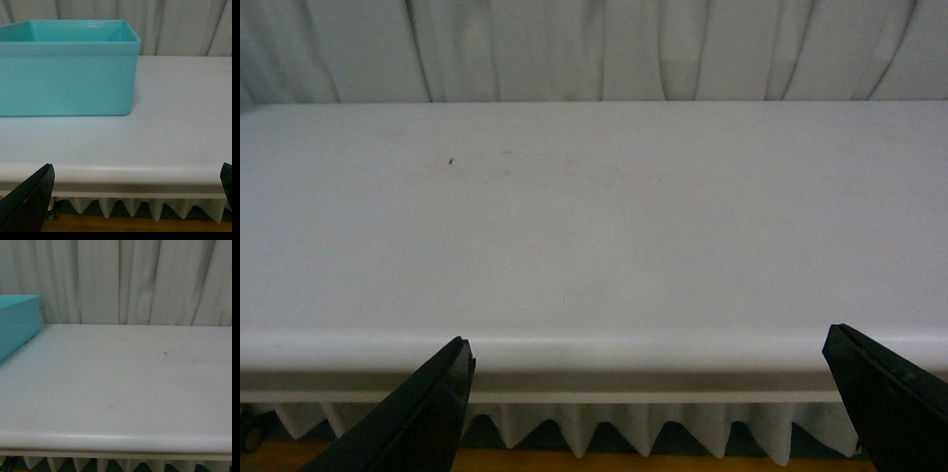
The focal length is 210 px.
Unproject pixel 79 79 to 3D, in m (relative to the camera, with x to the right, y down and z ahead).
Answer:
(-0.051, -0.051, 0.289)

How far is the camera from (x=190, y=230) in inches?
33.15

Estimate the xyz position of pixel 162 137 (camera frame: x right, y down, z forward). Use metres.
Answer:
(0.065, 0.031, 0.291)

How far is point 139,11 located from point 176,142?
1.351 ft

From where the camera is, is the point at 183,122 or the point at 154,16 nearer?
the point at 183,122

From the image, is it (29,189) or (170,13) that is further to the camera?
(170,13)

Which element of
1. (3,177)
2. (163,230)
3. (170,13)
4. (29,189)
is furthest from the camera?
(163,230)

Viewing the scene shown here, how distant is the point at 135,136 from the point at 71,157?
0.305 ft

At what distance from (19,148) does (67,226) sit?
0.73m

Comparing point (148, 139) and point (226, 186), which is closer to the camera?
point (226, 186)

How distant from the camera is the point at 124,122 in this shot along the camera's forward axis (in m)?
0.32

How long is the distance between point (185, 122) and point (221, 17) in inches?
15.27

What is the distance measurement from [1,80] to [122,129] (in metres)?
0.18

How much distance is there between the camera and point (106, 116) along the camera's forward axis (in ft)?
1.09

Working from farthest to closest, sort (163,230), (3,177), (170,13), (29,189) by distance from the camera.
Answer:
(163,230)
(170,13)
(3,177)
(29,189)

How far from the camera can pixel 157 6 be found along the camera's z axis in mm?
543

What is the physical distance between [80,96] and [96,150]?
0.09 metres

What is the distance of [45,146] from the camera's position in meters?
0.27

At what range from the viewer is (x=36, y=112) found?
12.58 inches

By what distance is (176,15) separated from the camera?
55.6cm

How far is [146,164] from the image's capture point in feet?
0.81

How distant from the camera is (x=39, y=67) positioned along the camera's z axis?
0.908 ft

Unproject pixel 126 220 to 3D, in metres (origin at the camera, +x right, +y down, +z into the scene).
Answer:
(0.044, 0.443, 0.865)
